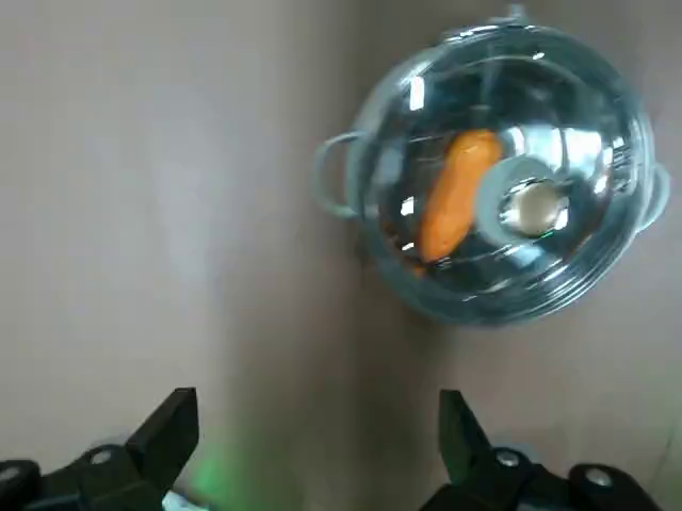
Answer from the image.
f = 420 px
Q: Tell me the sideways distance I'd have to cover to line up with the lid.
A) left: 11.7 cm B) right: 11.7 cm
A: B) right: 11.7 cm
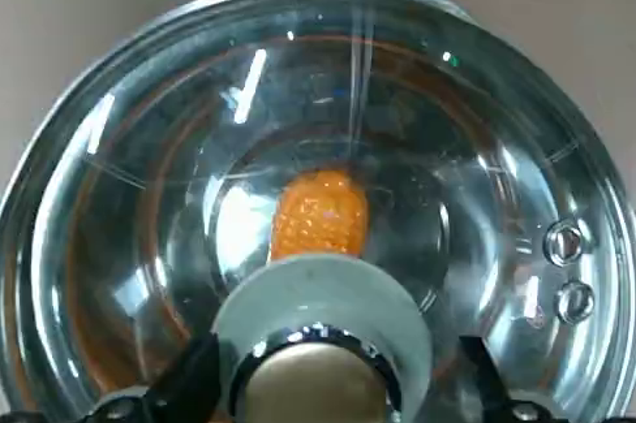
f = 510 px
Q: Tell me the sideways distance I'd have to cover to line up with the orange corn.
A: Left: 1.1 cm
